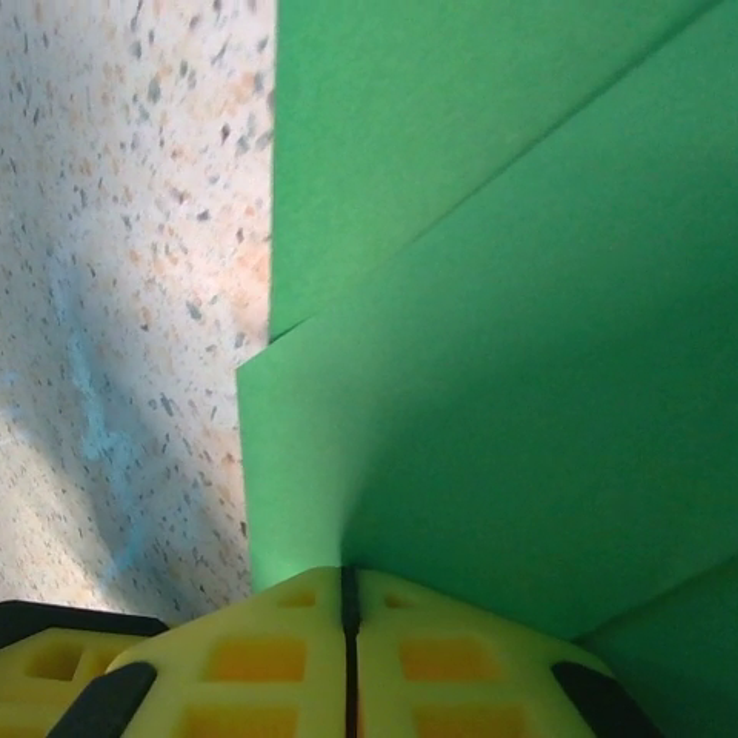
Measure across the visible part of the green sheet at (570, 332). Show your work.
Real span ≈ 4.0 cm
Opposite edges: (469, 201), (737, 551)
Span in pixels = sqrt((737 - 469)^2 + (551 - 201)^2) = 441 px
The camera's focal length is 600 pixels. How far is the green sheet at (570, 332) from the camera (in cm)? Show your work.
Distance from the camera = focal length * real span / span in pixels = 600 * 4.0 / 441 = 5.4 cm
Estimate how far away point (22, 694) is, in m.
0.11
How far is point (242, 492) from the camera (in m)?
0.11
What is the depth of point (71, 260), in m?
0.13
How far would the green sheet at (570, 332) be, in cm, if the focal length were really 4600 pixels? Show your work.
Distance from the camera = focal length * real span / span in pixels = 4600 * 4.0 / 441 = 41.7 cm
